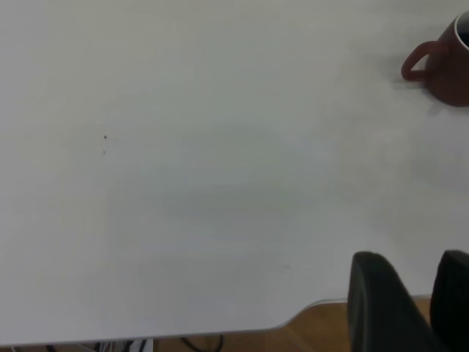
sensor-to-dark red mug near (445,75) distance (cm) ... 54.2
